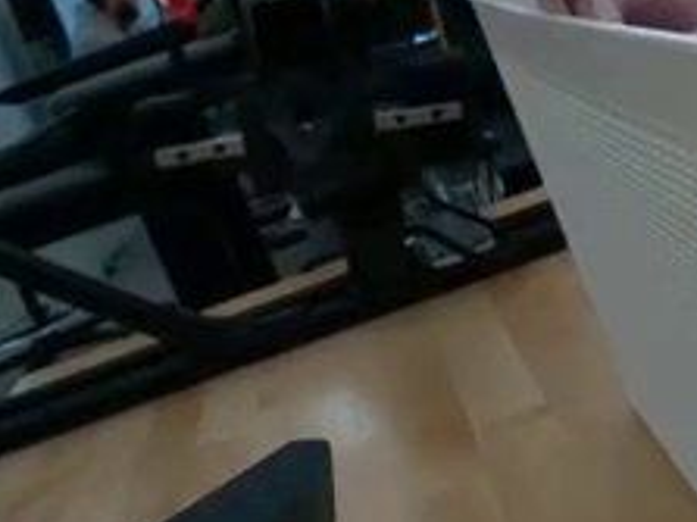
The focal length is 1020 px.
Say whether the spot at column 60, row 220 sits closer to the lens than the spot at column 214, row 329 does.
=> no
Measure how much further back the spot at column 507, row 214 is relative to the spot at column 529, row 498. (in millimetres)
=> 356 mm
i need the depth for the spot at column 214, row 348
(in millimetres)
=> 794 mm
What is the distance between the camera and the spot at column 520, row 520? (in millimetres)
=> 450 mm
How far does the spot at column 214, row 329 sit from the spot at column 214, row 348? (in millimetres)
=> 15 mm
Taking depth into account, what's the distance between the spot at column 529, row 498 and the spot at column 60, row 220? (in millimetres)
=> 715 mm
